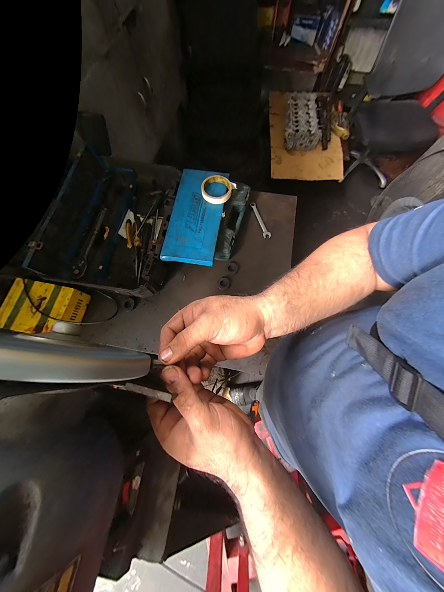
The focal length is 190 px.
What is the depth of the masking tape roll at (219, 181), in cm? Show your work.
Edge pixels: (200, 188), (236, 188)
Actual size across the view ≈ 10.8 cm
Size in the image = 236 − 200 = 36 px
Distance = focal length × actual size ÷ size in the image = 190 × 10.8 ÷ 36 = 57.0 cm
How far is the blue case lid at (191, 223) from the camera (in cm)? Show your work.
Edge pixels: (208, 171), (185, 263)
Actual size across the view ≈ 27.8 cm
Size in the image = √((208 − 185)² + (263 − 171)²) = 95 px
Distance = focal length × actual size ÷ size in the image = 190 × 27.8 ÷ 95 = 55.6 cm
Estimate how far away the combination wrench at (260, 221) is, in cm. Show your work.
Edge pixels: (253, 201), (268, 238)
Actual size across the view ≈ 13.7 cm
Size in the image = √((268 − 253)² + (238 − 201)²) = 40 px
Distance = focal length × actual size ÷ size in the image = 190 × 13.7 ÷ 40 = 65.1 cm
